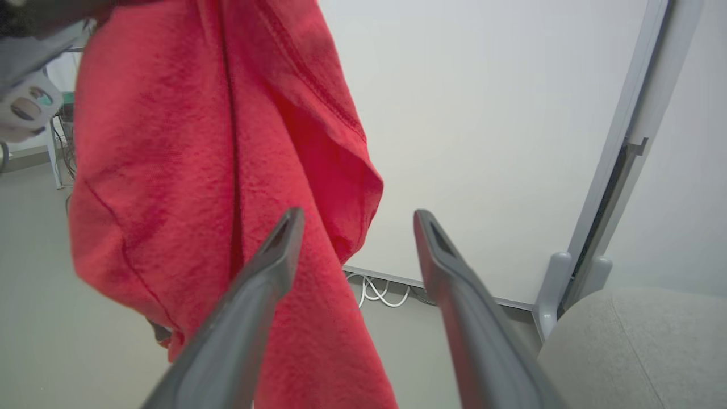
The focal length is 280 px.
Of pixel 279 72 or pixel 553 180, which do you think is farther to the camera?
pixel 553 180

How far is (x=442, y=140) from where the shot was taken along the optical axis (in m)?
0.591

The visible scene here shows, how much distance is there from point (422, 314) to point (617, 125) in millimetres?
597

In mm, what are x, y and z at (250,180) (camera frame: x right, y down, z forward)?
(-46, -9, 114)

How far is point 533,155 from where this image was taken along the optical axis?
54.8 centimetres

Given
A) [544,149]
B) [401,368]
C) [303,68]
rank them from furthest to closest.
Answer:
[401,368], [544,149], [303,68]

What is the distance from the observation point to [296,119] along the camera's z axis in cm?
12.2

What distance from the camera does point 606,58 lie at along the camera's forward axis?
45.3cm

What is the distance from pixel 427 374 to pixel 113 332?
768 mm

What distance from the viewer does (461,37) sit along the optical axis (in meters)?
0.508

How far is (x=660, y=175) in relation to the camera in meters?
0.495

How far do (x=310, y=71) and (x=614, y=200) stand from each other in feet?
2.235

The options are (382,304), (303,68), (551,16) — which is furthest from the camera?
(382,304)

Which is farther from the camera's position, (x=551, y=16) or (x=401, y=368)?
(x=401, y=368)

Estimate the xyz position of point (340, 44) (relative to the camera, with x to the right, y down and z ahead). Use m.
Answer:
(-0.044, -0.330, 0.577)

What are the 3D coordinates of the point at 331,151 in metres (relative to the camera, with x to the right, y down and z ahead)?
(-0.014, -0.024, 0.133)

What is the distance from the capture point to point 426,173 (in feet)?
2.065

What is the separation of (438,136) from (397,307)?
47.4 centimetres

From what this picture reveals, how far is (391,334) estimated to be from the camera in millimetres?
690

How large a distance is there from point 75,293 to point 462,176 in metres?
1.122

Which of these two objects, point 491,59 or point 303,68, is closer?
point 303,68

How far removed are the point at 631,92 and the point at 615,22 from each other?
0.121 m

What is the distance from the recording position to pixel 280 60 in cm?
10.8
